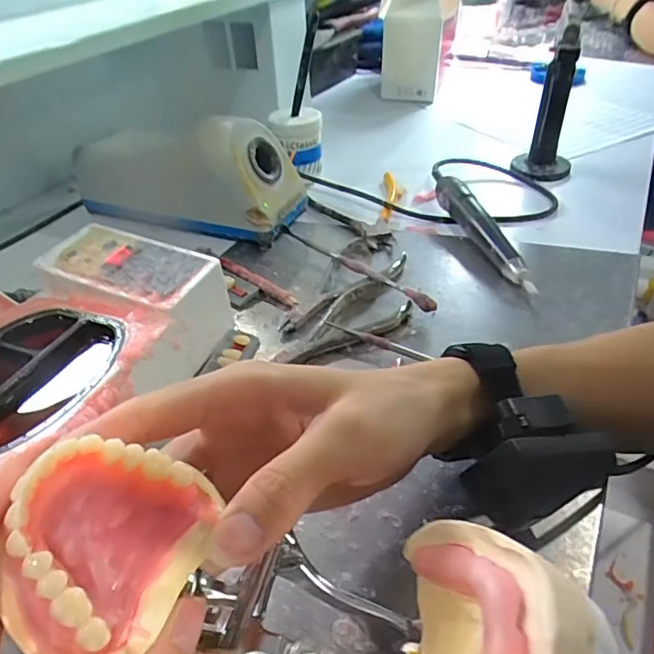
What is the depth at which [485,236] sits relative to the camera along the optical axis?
1.475 feet

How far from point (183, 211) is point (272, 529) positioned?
391mm

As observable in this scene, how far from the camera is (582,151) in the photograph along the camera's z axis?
24.91 inches

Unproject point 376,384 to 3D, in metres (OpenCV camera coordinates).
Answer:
(0.020, 0.023, 0.213)

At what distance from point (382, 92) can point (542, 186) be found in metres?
0.371

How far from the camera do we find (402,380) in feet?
0.727

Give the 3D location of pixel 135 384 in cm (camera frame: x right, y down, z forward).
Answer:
(-10.7, 3.2, 30.0)

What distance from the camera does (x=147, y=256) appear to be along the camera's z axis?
1.179 ft

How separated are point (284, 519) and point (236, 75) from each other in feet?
2.273

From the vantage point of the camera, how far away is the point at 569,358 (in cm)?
26.8

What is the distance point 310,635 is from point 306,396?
10.7 centimetres

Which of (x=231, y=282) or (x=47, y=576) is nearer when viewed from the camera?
(x=47, y=576)

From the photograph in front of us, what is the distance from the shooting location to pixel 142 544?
167mm

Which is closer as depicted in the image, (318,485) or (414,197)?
(318,485)

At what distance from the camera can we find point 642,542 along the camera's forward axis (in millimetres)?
440

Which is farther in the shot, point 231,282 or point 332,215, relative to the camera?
point 332,215

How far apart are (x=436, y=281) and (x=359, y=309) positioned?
0.067 metres

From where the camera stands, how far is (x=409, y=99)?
0.818 metres

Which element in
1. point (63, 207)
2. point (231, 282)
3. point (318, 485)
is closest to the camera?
point (318, 485)

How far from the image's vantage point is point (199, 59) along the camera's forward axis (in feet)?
2.437

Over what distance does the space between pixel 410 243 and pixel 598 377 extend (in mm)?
240

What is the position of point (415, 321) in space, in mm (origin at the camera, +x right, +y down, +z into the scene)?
(64, -4, 391)

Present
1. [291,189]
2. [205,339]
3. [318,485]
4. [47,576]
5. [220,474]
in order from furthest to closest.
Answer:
[291,189], [205,339], [220,474], [318,485], [47,576]
